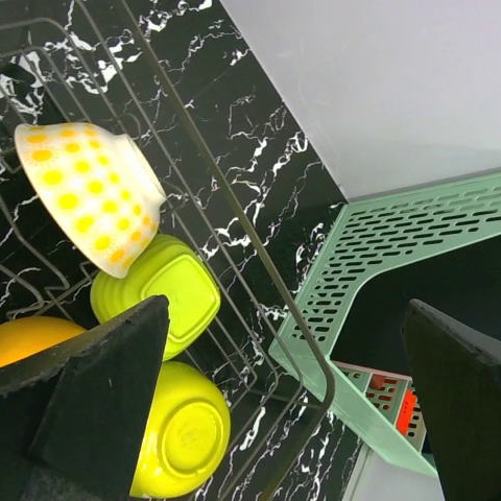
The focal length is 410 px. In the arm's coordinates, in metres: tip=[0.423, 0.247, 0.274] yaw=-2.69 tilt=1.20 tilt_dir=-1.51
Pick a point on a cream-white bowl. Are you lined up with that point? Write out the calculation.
Cream-white bowl: pixel (91, 176)
Going straight down, the gripper lands at: (64, 316)
Gap right in the picture ≈ -0.025 m (measured parallel to the ground, though from here the point appears right of the landing spot)
Gap up in the picture ≈ 0.082 m
Picture right, in the arm's axes = (cos(yaw), sin(yaw)) = (cos(-2.69), sin(-2.69)) = (-0.900, -0.436)
Picture up, in the arm's axes = (-sin(yaw), cos(yaw)) = (0.436, -0.900)
Move = gap right × picture right + gap up × picture up = -0.025 × (-0.900, -0.436) + 0.082 × (0.436, -0.900) = (0.058, -0.063) m
New position = tip + move = (0.423, 0.247) + (0.058, -0.063) = (0.481, 0.184) m
Distance to move = √(0.058² + (-0.063)²) = 0.086 m
Lined up (within 0.02 m)? 0.086 ≥ 0.02, so no
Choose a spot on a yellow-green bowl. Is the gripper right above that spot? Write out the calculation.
Yellow-green bowl: pixel (168, 268)
Going straight down, the gripper lands at: (64, 316)
Gap right in the picture ≈ 0.055 m
Gap up in the picture ≈ 0.038 m
Picture right, in the arm's axes = (cos(yaw), sin(yaw)) = (cos(-2.69), sin(-2.69)) = (-0.900, -0.436)
Picture up, in the arm's axes = (-sin(yaw), cos(yaw)) = (0.436, -0.900)
Move = gap right × picture right + gap up × picture up = 0.055 × (-0.900, -0.436) + 0.038 × (0.436, -0.900) = (-0.033, -0.058) m
New position = tip + move = (0.423, 0.247) + (-0.033, -0.058) = (0.390, 0.189) m
Distance to move = √((-0.033)² + (-0.058)²) = 0.067 m
Lined up (within 0.02 m)? 0.067 ≥ 0.02, so no
